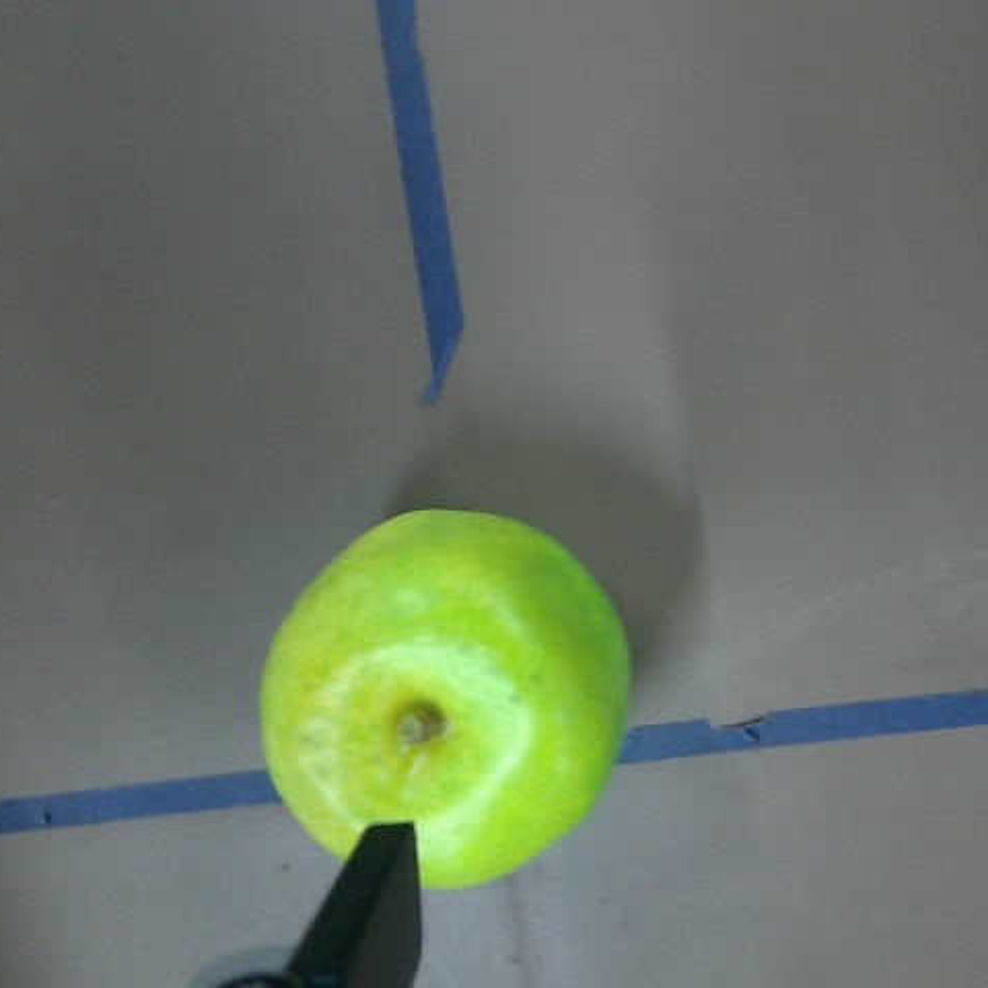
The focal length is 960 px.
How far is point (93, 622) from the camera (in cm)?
26.3
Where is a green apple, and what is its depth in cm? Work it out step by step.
Pixel: (447, 674)
Endpoints: (276, 635), (616, 754)
Size in the image = √((616 − 276)² + (754 − 635)²) = 360 px
True size ≈ 7.9 cm
Depth = focal length × true size ÷ size in the image = 960 × 7.9 ÷ 360 = 21.1 cm
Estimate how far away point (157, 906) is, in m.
0.27
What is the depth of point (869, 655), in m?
0.25
